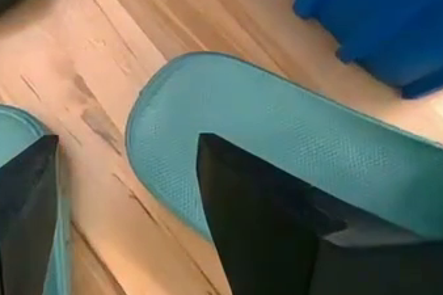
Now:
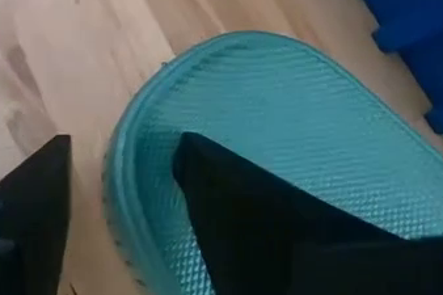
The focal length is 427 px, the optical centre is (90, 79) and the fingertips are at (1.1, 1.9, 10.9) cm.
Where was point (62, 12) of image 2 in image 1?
[97, 51]
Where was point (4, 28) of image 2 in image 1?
[68, 68]
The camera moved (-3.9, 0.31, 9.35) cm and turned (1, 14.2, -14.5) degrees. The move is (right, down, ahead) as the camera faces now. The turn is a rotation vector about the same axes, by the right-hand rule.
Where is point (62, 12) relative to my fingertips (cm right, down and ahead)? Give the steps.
Match in image 1: (97, 51)
Lens distortion: small
Corrected for the turn = (97, 51) rotated by (-1, -14.2, 14.5) degrees = (-3, 47)
Disparity in x = -3 - 62 = -65 px
Pixels from centre = -3 - 90 = -93 px
Depth = (focal length · move right - pixels from centre · move ahead) / disparity = (427 · (-3.9) - (-93) · 9.35) / (-65) = (-1665.3 - (-869.55)) / (-65) = -795.75 / (-65) = 12.2 cm
Right of the camera = (x - centre x) · depth / focal length = (62 - 90) · 12.2 / 427 = -0.8 cm
Down from the camera = (y - centre y) · depth / focal length = (12 - 79) · 12.2 / 427 = -1.9 cm
Offset = (right, down, depth) - fingertips = (-0.8, -1.9, 12.2) - (1.1, 1.9, 10.9) = (-1.9, -3.8, 1.3) cm
If I closed now, would that point be between the fingertips? no
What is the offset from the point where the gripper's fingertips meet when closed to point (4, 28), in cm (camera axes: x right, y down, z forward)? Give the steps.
Match in image 1: (68, 68)
Lens distortion: small
Corrected for the turn = (68, 68) rotated by (-1, -14.2, 14.5) degrees = (-38, 56)
Disparity in x = -38 - 4 = -42 px
Pixels from centre = -38 - 90 = -128 px
Depth = (focal length · move right - pixels from centre · move ahead) / disparity = (427 · (-3.9) - (-128) · 9.35) / (-42) = (-1665.3 - (-1196.8)) / (-42) = -468.5 / (-42) = 11.2 cm
Right of the camera = (x - centre x) · depth / focal length = (4 - 90) · 11.2 / 427 = -2.3 cm
Down from the camera = (y - centre y) · depth / focal length = (28 - 79) · 11.2 / 427 = -1.3 cm
Offset = (right, down, depth) - fingertips = (-2.3, -1.3, 11.2) - (1.1, 1.9, 10.9) = (-3.4, -3.2, 0.3) cm
If I closed now, would that point be between the fingertips? no
